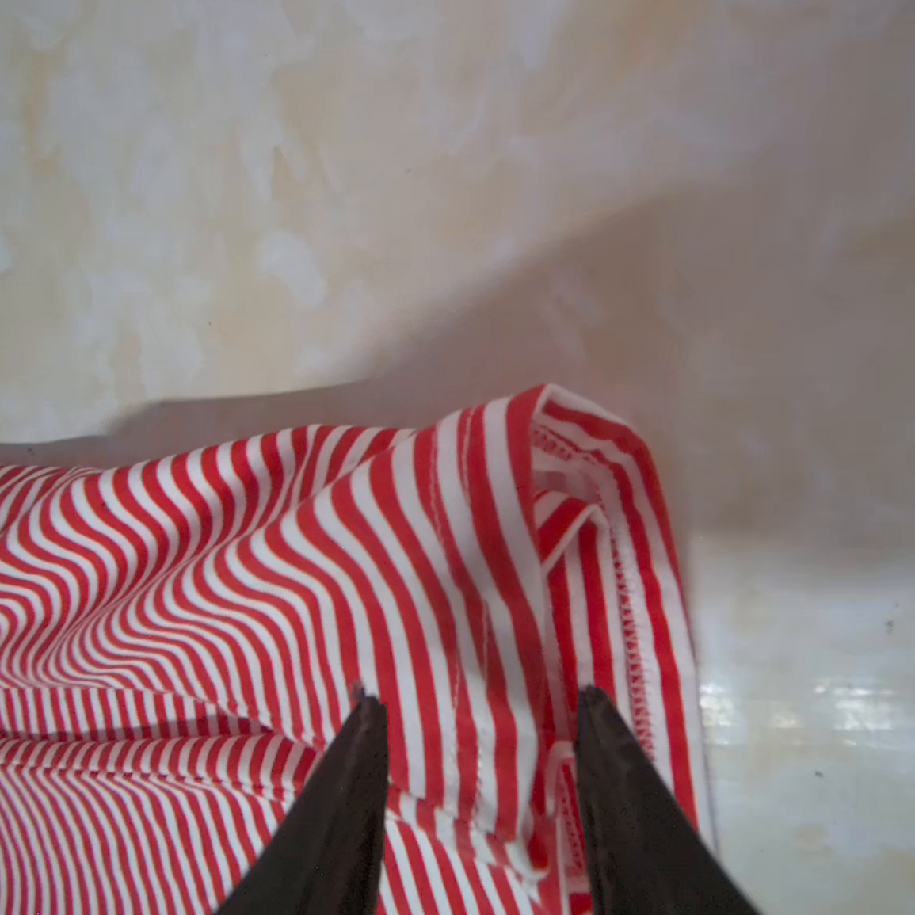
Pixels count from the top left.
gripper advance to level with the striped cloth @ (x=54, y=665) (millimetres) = 75
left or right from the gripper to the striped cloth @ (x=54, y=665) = left
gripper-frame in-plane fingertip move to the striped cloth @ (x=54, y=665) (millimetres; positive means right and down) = -160, 74
